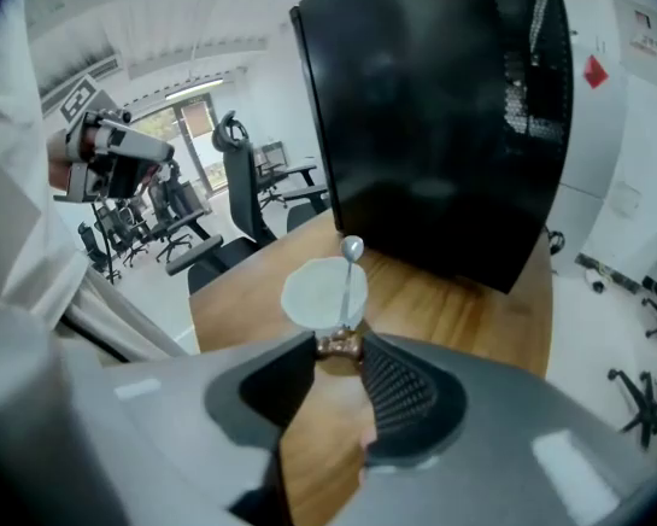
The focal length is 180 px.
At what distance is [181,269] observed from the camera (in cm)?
54.4

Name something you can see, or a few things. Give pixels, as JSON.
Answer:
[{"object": "spoon", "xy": [346, 282]}]

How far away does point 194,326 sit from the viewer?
0.316 meters

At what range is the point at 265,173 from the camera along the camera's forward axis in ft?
8.345

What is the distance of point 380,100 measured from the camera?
0.586 feet

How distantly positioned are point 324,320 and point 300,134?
140.13 inches

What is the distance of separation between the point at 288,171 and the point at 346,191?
1.070 m

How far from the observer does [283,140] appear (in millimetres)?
3222

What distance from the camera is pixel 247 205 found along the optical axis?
755 millimetres

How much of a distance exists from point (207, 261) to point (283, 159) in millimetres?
3741

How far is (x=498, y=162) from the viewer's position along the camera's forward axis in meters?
0.131

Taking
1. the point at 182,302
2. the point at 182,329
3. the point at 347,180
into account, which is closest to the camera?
the point at 347,180

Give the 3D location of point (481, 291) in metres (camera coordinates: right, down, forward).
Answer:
(0.254, 0.052, 0.246)

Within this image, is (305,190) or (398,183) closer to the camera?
(398,183)

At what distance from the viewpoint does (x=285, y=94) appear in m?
2.411

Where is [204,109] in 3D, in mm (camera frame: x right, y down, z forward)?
(-3222, -3800, 3163)

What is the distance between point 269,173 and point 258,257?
255.9cm

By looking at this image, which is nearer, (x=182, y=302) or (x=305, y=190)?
(x=305, y=190)
